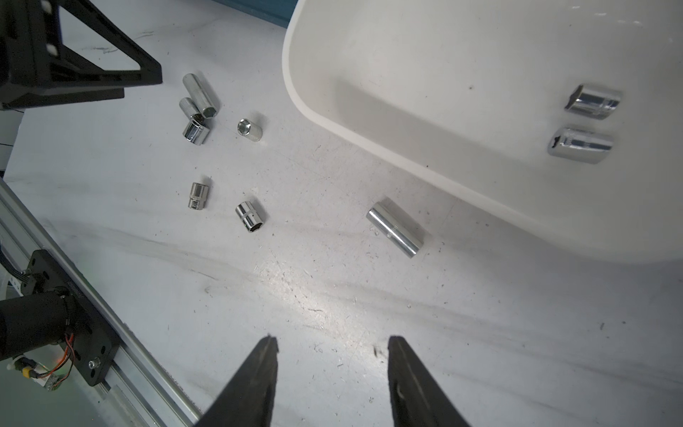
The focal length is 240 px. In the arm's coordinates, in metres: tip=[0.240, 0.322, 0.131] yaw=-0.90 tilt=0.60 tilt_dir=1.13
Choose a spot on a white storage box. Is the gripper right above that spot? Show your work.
White storage box: at (295, 80)
Going straight down, the gripper lands at: (374, 287)
Error right in the picture ≈ -0.046 m
Error up in the picture ≈ 0.143 m
Picture right, in the arm's axes = (cos(yaw), sin(yaw)) = (cos(-0.90), sin(-0.90)) = (0.622, -0.783)
Picture up, in the arm's axes = (-sin(yaw), cos(yaw)) = (0.783, 0.622)
Move = error right × picture right + error up × picture up = -0.046 × (0.622, -0.783) + 0.143 × (0.783, 0.622) = (0.083, 0.125) m
Target = tip + move = (0.240, 0.322) + (0.083, 0.125) = (0.323, 0.447) m
Length of the move = √(0.083² + 0.125²) = 0.150 m
Lined up (within 0.02 m)? 0.150 ≥ 0.02, so no
